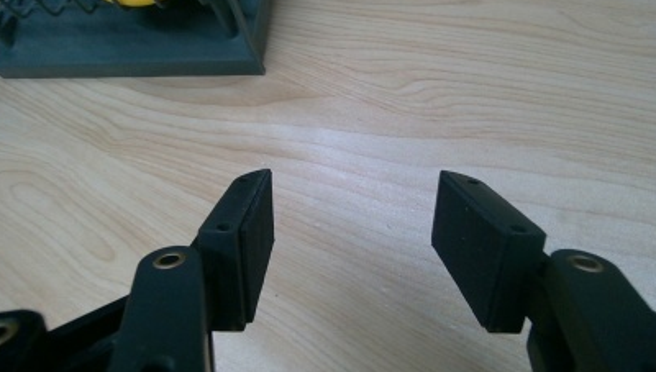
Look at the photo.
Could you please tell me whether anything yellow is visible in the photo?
Yes, there is.
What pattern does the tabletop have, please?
Light wood grain
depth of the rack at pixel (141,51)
About 235 mm
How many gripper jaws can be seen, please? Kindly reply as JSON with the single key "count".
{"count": 2}
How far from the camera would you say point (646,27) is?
About 184 mm
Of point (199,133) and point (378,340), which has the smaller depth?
Point (378,340)
